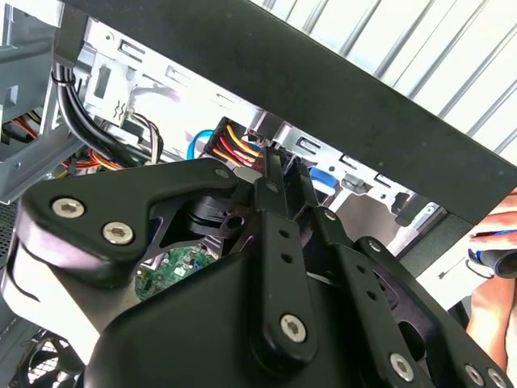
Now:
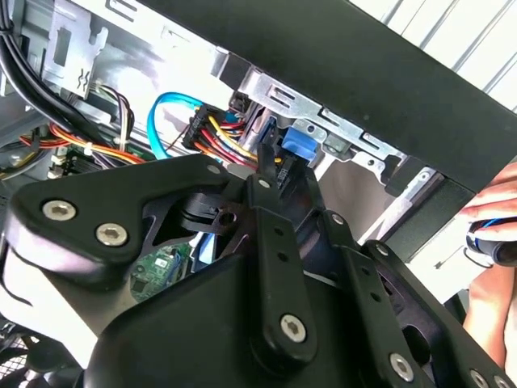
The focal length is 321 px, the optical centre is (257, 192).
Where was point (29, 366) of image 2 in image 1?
[60, 368]
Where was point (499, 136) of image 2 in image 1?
[494, 179]
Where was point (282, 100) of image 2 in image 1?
[309, 148]
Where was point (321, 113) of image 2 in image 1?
[341, 159]
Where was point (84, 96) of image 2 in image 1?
[119, 124]
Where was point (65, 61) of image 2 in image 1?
[104, 94]
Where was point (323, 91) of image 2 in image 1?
[344, 142]
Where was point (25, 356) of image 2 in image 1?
[56, 359]
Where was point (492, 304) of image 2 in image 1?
[493, 312]
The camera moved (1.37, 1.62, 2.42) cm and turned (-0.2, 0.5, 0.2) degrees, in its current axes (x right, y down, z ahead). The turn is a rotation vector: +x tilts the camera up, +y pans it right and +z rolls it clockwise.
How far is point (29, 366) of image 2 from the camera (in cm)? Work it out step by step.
Match in image 1: (60, 368)
Lens distortion: small
Corrected for the turn = (60, 368) rotated by (0.2, -0.5, -0.2) degrees = (57, 368)
Parallax in x = 57 - 29 = 28 px
Pixels from centre = 57 - 257 = -200 px
Depth = (focal length · move right - pixels from centre · move ahead) / parallax = (321 · 1.37 - (-200) · 2.42) / 28 = (439.77 - (-484)) / 28 = 923.77 / 28 = 33.0 cm
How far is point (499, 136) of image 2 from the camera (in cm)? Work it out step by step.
Match in image 1: (494, 179)
Lens distortion: small
Corrected for the turn = (494, 179) rotated by (0.2, -0.5, -0.2) degrees = (490, 177)
Parallax in y = 177 - 136 = 41 px
Pixels from centre = 177 - 192 = -15 px
Depth = (focal length · move down - pixels from centre · move ahead) / parallax = (321 · 1.62 - (-15) · 2.42) / 41 = (520.02 - (-36.3)) / 41 = 556.32 / 41 = 13.6 cm
